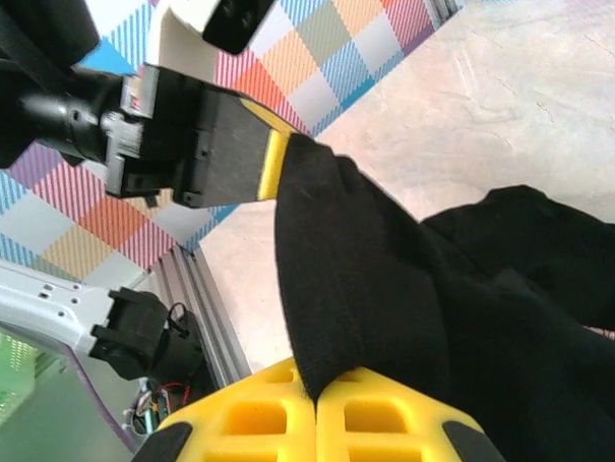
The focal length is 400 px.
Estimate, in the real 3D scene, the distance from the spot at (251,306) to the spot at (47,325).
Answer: 241 millimetres
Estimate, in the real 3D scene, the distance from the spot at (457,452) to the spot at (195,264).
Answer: 693 millimetres
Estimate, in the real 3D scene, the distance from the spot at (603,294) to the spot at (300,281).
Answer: 317 millimetres
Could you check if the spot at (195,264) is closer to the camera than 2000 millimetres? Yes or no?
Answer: Yes
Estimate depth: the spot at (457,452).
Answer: Its depth is about 55 millimetres.
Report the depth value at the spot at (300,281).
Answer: The depth is 92 millimetres.
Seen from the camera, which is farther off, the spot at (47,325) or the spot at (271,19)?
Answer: The more distant is the spot at (271,19).
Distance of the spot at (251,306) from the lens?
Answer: It's 559 millimetres away.
